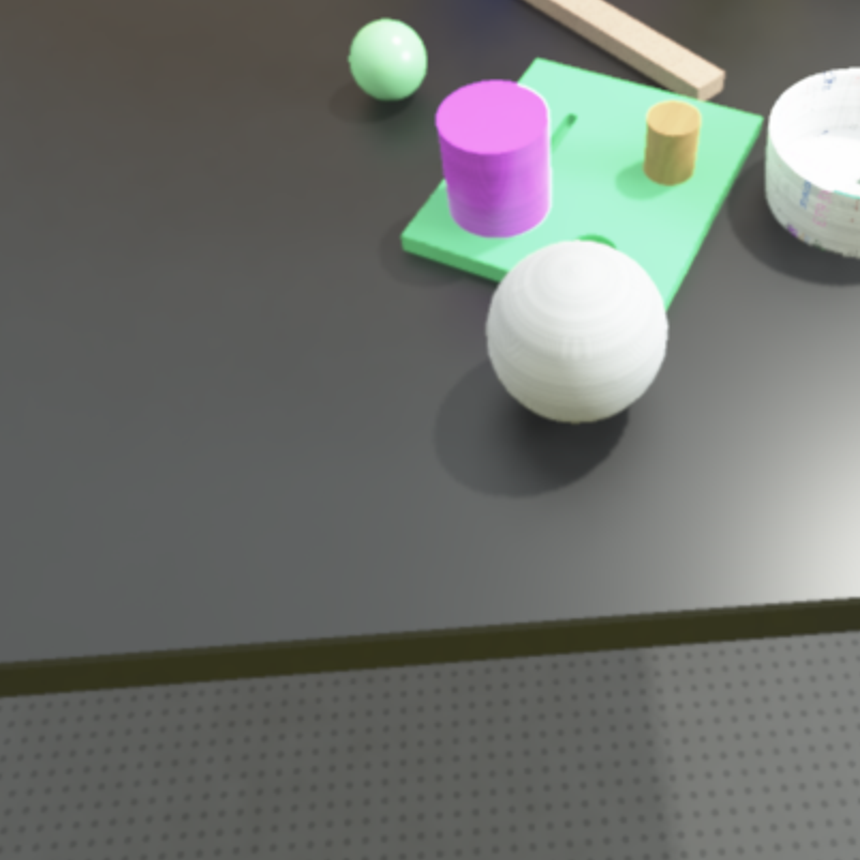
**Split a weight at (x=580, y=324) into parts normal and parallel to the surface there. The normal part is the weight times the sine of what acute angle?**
About 54°

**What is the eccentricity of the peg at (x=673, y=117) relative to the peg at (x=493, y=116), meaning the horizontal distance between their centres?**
About 8.5 cm

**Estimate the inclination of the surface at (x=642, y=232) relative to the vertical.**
About 90°

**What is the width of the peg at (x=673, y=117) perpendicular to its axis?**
About 2.5 cm

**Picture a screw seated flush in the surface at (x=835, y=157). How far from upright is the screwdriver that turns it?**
About 0°

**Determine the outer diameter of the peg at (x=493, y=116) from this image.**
About 4.9 cm

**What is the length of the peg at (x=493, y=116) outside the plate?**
About 5.0 cm

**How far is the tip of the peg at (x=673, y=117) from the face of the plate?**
About 3.0 cm

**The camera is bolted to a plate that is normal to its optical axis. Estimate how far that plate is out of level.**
About 36°

